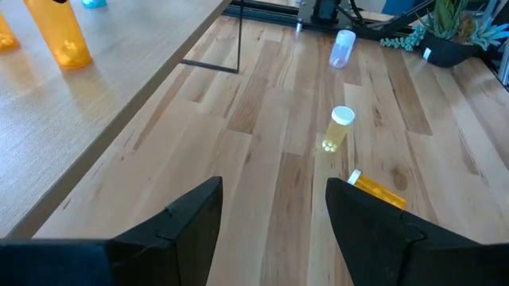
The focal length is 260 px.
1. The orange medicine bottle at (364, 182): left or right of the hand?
right
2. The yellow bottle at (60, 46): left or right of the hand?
left
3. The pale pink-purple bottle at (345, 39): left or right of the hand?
right
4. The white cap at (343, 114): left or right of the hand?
right
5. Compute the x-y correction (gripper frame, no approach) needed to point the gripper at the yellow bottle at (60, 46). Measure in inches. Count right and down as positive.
(-5.8, -2.3)
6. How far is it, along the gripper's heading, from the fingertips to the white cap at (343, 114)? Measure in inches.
8.1
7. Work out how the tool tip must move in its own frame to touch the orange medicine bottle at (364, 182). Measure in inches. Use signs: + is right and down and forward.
(4.5, 3.4, 6.6)
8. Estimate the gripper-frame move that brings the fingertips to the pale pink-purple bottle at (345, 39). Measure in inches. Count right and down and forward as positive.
(5.9, -3.1, 16.0)
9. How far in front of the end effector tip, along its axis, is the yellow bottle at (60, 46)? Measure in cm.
9.3
